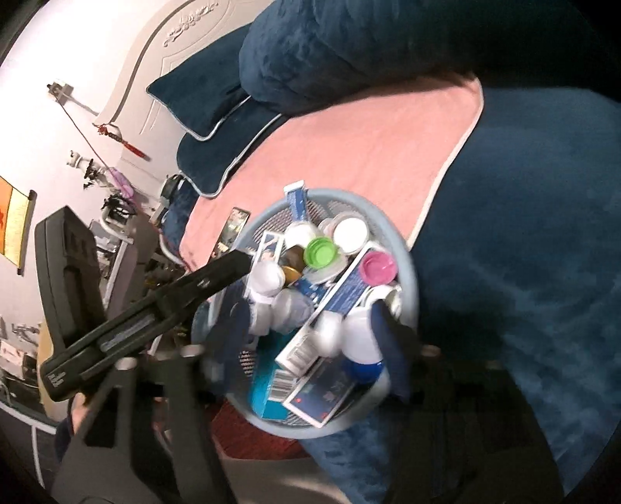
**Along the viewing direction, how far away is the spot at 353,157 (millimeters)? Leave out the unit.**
351

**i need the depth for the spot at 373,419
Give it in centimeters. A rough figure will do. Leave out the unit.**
18

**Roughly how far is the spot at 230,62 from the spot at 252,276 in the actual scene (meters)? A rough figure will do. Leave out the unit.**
0.71

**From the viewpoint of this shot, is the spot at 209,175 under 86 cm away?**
yes

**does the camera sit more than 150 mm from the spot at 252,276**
yes

